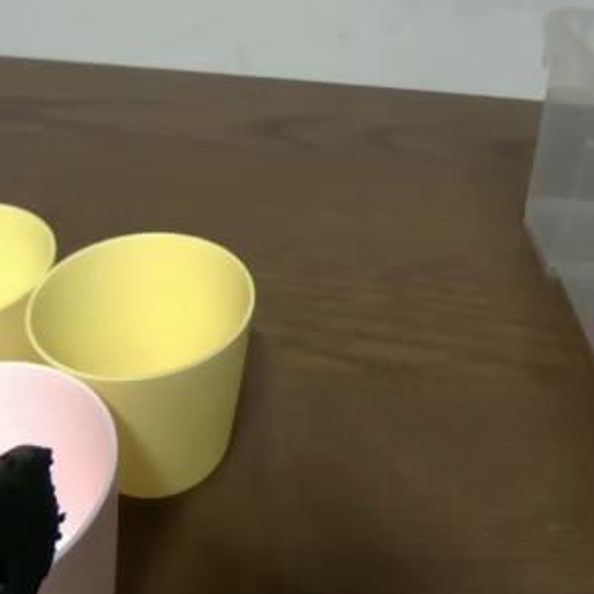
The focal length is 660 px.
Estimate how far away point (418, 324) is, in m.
0.361
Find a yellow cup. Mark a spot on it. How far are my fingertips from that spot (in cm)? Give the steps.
Where the fingertips would meet: pixel (352, 477), depth ≈ 9.5 cm
Yellow cup: pixel (143, 304), depth ≈ 27.4 cm
Forward = object depth − fingertip depth = 27.4 − 9.5 = 17.9 cm
Right of the fingertips ≈ -8.9 cm
Down from the fingertips ≈ -0.9 cm
Distance = √(forward² + right² + down²) = √(17.9² + (-8.9)² + (-0.9)²) = 20.0 cm
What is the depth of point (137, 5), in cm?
56.3
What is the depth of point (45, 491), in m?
0.094
